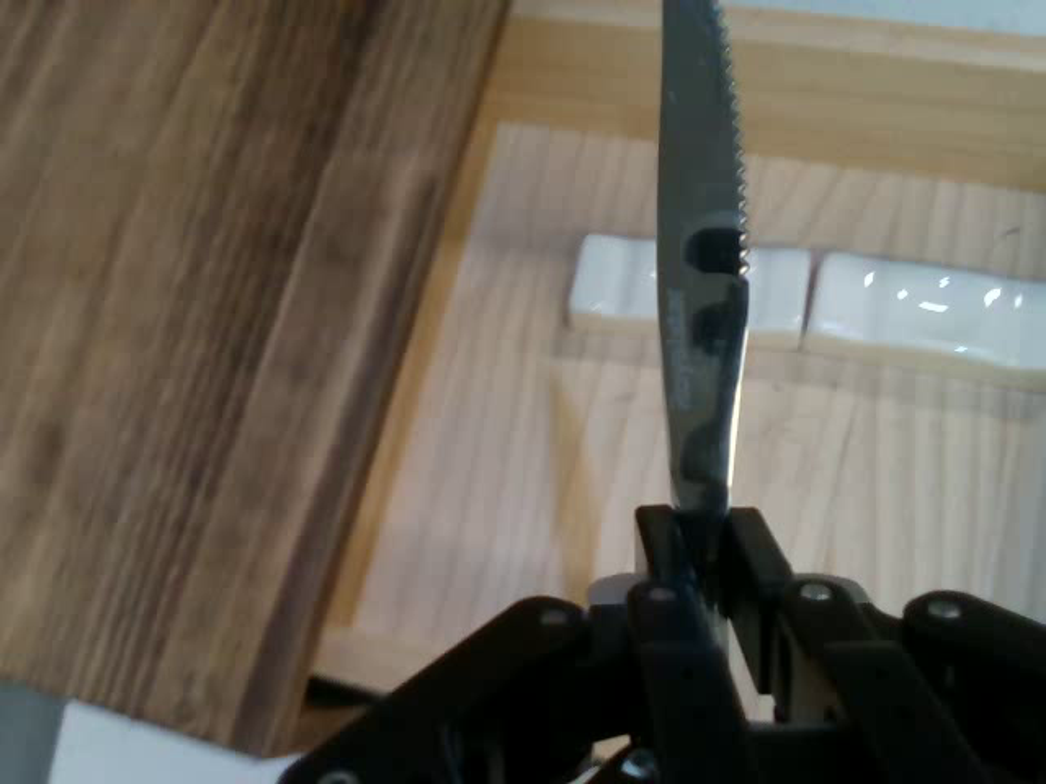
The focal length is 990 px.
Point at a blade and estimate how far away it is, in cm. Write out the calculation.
Position in the image: (703, 286)
Edge pixels: (657, 260), (742, 258)
Apparent span = sqrt((742 - 657)**2 + (260 - 258)**2) = 85 px
Actual span ~ 1.3 cm
Depth = focal length * actual span / apparent span = 990 * 1.3 / 85 = 15.1 cm
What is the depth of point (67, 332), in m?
0.400
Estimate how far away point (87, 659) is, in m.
0.359
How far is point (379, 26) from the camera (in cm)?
41.0
